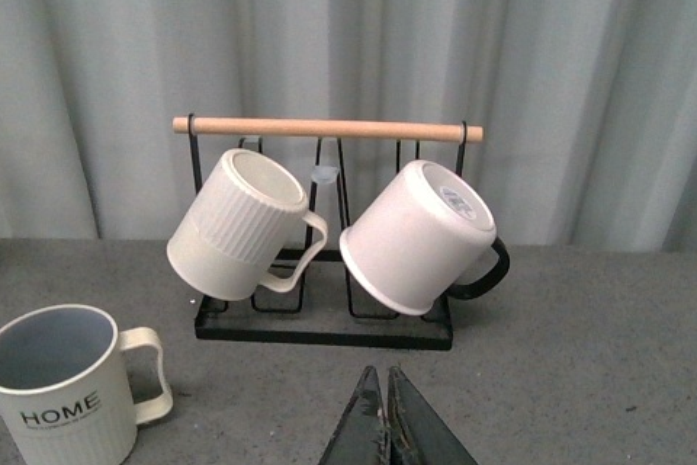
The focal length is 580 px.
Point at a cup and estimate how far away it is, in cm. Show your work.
Pixel: (53, 368)
Edges: (43, 309), (124, 460)
Span in pixels = √((124 − 43)² + (460 − 309)²) = 171 px
Real span ≈ 11.6 cm
Depth = focal length × real span / span in pixels = 580 × 11.6 / 171 = 39.3 cm
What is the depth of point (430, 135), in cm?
45.6
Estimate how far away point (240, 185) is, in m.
0.415
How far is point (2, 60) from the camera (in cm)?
53.5
